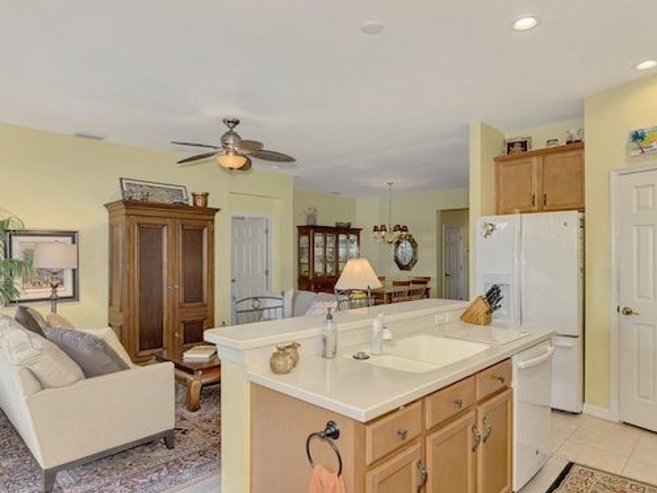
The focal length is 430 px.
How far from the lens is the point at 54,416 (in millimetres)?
2337

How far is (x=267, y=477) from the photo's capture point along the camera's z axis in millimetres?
1730

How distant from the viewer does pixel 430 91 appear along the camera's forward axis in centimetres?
341

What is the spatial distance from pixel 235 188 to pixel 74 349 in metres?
3.66

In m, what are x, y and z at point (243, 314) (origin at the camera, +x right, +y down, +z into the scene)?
(-1.25, 1.00, 6.22)

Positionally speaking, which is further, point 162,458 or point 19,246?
point 19,246

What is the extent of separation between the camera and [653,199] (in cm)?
318

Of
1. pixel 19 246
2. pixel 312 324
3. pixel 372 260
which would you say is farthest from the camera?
pixel 372 260

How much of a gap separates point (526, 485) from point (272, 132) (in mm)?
3739

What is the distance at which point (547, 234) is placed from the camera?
12.1 ft

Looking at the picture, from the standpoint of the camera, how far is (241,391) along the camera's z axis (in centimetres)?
185

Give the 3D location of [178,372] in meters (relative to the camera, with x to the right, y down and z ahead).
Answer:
(-1.27, 1.06, 3.56)

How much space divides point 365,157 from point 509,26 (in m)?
3.26

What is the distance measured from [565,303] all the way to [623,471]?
4.35 feet

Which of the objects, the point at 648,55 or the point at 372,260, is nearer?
the point at 648,55

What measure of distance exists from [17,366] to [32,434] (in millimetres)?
399

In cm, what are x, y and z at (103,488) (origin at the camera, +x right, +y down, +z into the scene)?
(-129, 138, 241)

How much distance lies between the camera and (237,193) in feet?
19.8

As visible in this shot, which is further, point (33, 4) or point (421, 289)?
point (421, 289)

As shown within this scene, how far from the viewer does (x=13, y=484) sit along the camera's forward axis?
245 cm

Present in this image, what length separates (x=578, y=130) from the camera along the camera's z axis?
3939 mm

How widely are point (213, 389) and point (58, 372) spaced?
1.87 m

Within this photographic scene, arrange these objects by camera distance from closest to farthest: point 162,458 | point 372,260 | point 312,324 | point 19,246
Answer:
point 312,324 < point 162,458 < point 19,246 < point 372,260
